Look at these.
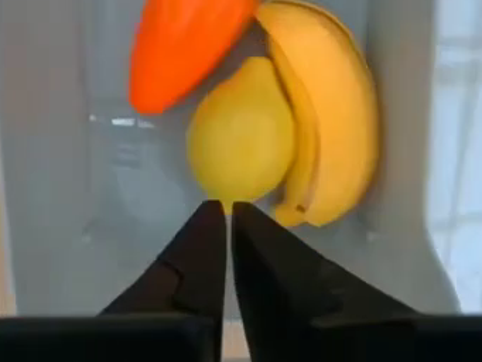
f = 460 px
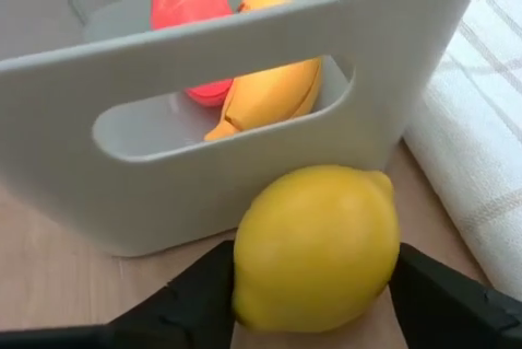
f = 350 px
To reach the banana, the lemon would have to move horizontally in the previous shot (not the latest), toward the right.
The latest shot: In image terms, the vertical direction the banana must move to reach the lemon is down.
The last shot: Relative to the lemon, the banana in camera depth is farther.
